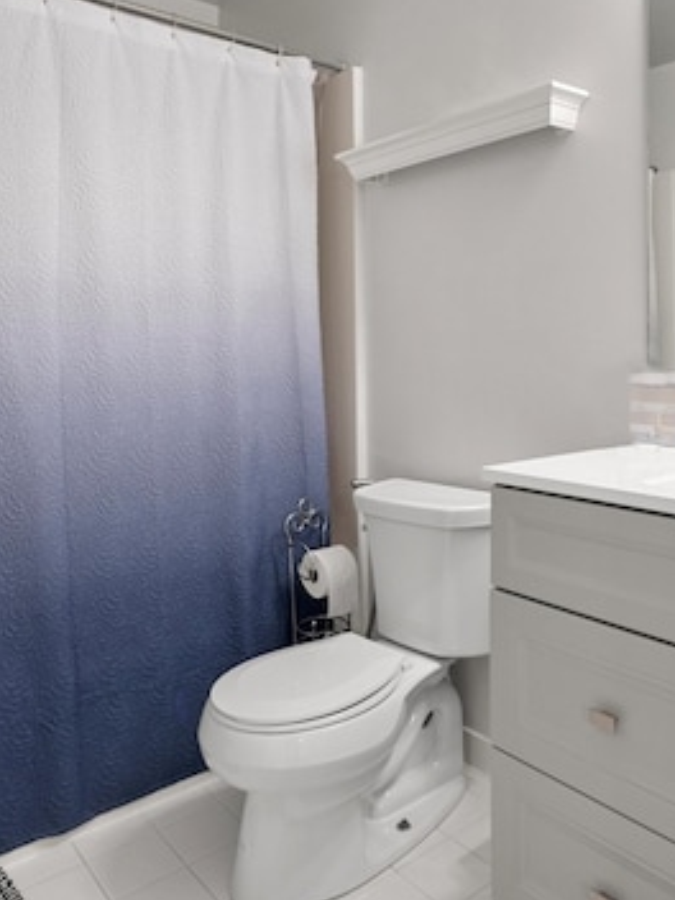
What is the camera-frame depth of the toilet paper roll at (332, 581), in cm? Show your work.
Edges: (333, 545), (333, 617)
Actual size parallel to the image plane ≈ 19.4 cm
Apparent size = 617 - 545 = 72 px
Focal length ≈ 740 px
Depth = focal length · actual size / apparent size = 740 · 19.4 / 72 = 199.4 cm
